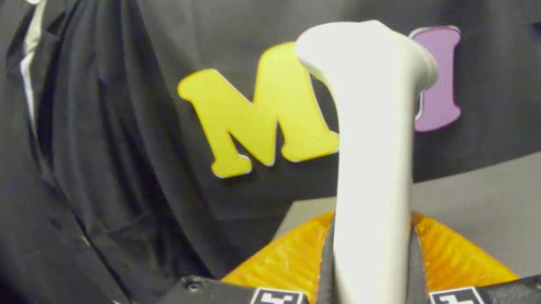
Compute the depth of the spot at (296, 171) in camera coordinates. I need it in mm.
749 mm
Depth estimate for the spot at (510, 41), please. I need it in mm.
466 mm
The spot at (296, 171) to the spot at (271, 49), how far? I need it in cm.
34.3 cm
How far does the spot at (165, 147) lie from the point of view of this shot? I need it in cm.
37.3 cm
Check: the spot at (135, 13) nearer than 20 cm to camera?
nope
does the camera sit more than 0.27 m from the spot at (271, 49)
yep
